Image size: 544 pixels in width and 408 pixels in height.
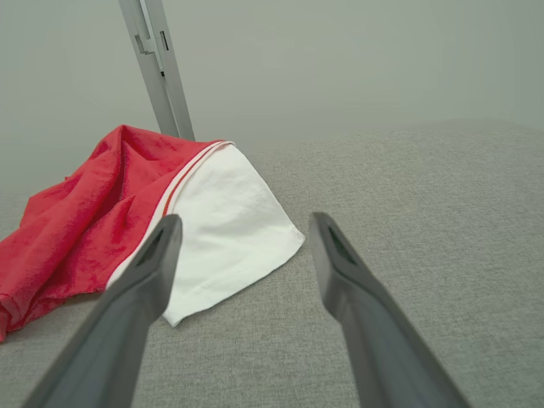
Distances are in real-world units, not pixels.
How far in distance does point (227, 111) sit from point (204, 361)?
59.5 cm

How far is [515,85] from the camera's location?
731mm

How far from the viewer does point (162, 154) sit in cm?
34.6

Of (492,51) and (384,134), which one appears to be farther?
(492,51)

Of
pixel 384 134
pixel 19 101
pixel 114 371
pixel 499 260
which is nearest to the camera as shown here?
pixel 114 371

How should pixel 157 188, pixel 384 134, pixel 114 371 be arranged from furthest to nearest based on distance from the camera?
1. pixel 384 134
2. pixel 157 188
3. pixel 114 371

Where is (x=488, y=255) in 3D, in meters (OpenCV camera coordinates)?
(0.149, 0.036, 0.240)

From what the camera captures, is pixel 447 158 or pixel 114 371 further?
pixel 447 158

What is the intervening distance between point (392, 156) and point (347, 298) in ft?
1.047

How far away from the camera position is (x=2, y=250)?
24.2 centimetres

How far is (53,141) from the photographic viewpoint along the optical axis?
2.320ft

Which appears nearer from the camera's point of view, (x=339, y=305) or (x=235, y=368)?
(x=339, y=305)

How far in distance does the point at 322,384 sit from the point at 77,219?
8.34 inches

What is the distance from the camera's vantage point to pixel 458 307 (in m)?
0.207

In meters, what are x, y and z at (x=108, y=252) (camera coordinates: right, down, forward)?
(-0.125, 0.038, 0.236)

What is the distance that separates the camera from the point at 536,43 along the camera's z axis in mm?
682

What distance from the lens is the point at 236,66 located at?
25.45 inches

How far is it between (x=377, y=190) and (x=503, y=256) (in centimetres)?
10.7

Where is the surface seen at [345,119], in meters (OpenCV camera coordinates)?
(0.161, -0.187, 0.736)

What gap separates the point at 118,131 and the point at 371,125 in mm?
583

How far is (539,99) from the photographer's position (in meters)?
0.754

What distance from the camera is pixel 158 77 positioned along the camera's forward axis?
0.650m

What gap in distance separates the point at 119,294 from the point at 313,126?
27.72 inches
